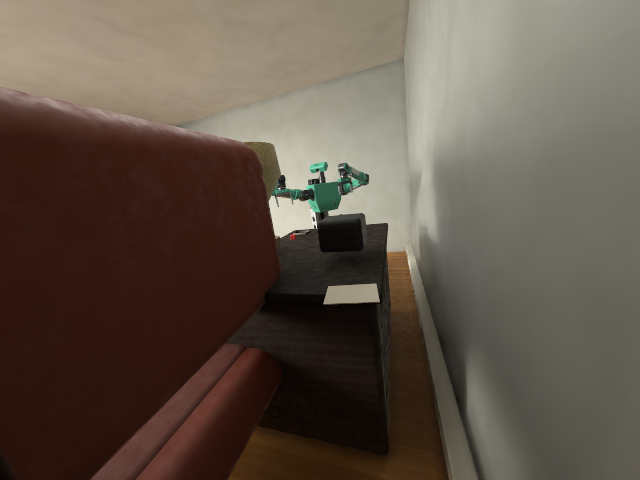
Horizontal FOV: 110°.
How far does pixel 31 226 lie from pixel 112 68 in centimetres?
321.8

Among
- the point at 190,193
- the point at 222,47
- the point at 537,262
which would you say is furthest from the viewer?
the point at 222,47

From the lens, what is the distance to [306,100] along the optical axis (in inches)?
137.71

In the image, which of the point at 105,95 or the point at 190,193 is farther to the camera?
the point at 105,95

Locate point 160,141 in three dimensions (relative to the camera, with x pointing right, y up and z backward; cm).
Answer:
(-38.6, 23.8, -54.5)

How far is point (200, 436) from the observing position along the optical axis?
2.286 feet

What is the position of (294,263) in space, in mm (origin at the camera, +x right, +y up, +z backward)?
(-139, -128, -1228)

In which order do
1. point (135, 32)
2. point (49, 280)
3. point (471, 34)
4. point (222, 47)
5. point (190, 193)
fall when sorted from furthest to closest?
point (222, 47) → point (135, 32) → point (471, 34) → point (190, 193) → point (49, 280)

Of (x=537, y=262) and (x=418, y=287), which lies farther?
(x=418, y=287)

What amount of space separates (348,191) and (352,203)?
4.132 ft

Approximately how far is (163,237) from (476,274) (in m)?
0.914

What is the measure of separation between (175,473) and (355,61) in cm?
383.5

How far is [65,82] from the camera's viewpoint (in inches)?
98.07

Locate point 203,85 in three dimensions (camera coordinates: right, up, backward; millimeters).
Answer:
(-1538, 2040, -2973)

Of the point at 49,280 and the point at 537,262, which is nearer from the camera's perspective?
the point at 49,280

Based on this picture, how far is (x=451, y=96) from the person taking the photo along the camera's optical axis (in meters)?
0.899

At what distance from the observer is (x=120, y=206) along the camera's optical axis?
0.450 meters

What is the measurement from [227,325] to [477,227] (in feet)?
2.763

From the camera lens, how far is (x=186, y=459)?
641 millimetres

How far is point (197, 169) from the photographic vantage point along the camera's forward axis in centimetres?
63.4

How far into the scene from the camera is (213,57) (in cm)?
242.4

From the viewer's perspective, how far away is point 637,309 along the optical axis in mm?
244

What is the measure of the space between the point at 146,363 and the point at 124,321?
108 millimetres
